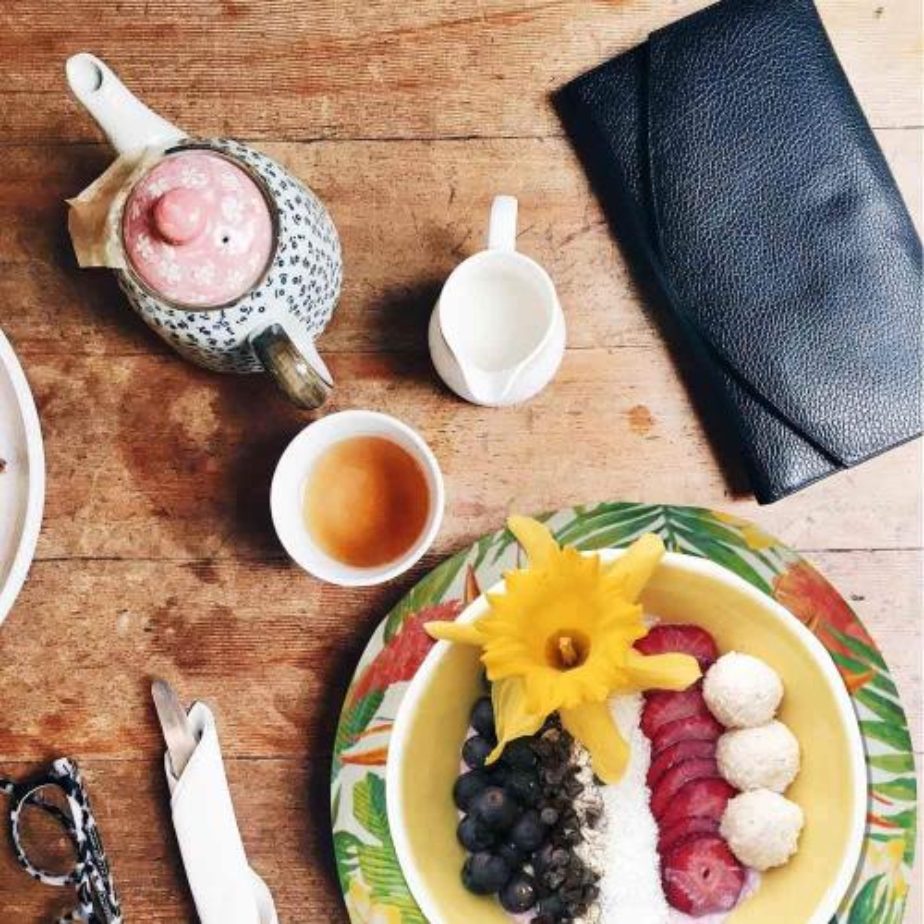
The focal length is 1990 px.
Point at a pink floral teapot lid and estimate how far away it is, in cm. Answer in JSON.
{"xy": [198, 230], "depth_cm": 86.1}
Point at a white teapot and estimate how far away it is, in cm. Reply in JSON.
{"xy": [207, 243], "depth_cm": 86.6}
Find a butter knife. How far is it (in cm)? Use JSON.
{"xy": [174, 725], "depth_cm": 98.2}
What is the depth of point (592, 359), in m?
0.985
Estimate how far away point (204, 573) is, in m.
0.995
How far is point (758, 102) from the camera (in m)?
0.975
